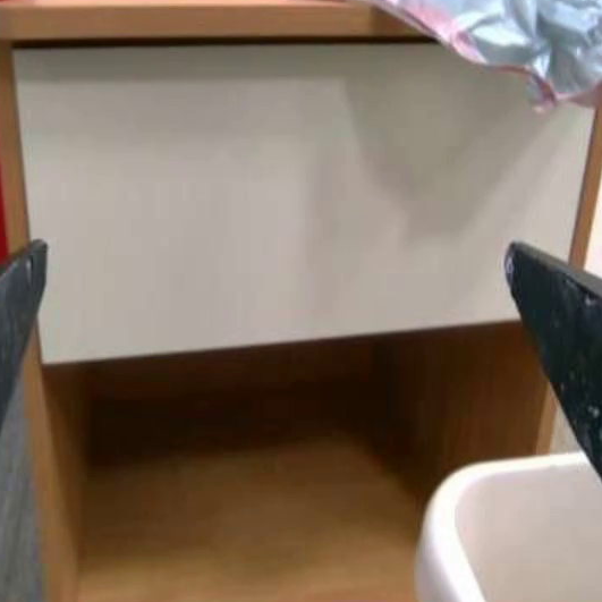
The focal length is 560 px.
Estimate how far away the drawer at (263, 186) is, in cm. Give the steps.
True size ≈ 35.1 cm
Opposite edges: (27, 207), (585, 158)
Size in the image = sqrt((585 - 27)^2 + (207 - 158)^2) = 560 px
Depth = focal length * true size / size in the image = 560 * 35.1 / 560 = 35.1 cm
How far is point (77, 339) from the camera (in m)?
0.35
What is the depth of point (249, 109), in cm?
31.9
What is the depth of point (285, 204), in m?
0.34
